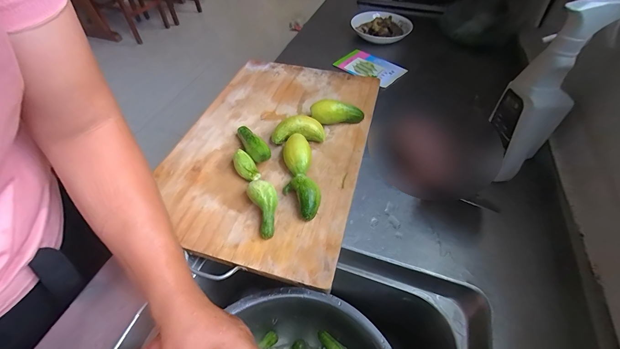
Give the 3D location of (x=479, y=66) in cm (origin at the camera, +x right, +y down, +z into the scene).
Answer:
(43.6, -27.9, 73.3)

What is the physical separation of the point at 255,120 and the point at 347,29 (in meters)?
0.67

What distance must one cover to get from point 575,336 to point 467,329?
117 mm

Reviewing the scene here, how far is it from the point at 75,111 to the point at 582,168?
2.141 ft

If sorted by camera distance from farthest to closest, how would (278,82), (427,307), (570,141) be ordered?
(278,82) > (570,141) > (427,307)

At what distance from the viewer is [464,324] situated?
36.4 cm

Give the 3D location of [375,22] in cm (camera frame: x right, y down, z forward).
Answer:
(18.5, -43.2, 80.8)

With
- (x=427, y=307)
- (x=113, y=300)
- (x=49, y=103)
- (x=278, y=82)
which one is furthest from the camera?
(x=278, y=82)

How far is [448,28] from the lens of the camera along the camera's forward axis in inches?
34.99

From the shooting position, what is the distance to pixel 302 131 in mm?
494

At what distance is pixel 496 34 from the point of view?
0.73 meters

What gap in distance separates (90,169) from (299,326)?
402mm

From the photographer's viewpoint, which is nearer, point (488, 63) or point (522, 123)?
point (522, 123)

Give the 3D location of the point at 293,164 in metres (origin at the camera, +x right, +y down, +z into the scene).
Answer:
(-0.026, -0.016, 0.448)

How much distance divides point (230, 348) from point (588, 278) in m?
0.41

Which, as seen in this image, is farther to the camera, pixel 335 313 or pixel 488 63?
pixel 488 63

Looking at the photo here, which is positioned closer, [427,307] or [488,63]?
[427,307]

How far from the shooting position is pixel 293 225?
0.41 metres

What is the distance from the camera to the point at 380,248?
407 mm

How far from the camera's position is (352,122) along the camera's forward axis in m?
0.55

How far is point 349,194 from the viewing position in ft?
1.47

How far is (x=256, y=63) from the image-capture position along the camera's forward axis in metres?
0.71

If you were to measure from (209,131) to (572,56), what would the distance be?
0.55 m
